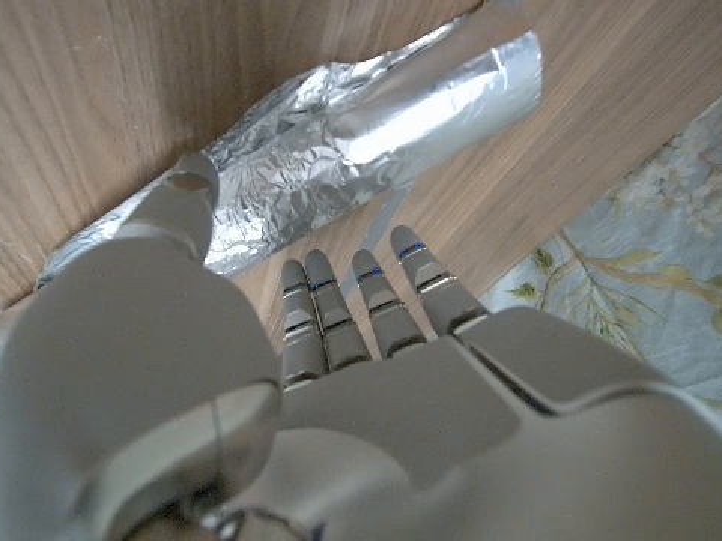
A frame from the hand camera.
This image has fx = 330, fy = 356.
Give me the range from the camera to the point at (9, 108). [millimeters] The point at (9, 108) sits about 106 millimeters away.
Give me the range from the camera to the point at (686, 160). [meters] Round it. I'd estimate 0.32 meters.
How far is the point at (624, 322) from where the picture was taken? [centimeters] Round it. Estimated at 37 centimeters.
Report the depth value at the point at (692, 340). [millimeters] I'd estimate 325 millimeters.
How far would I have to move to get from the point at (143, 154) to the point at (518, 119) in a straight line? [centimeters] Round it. Around 17 centimeters.
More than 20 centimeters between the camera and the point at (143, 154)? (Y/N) N
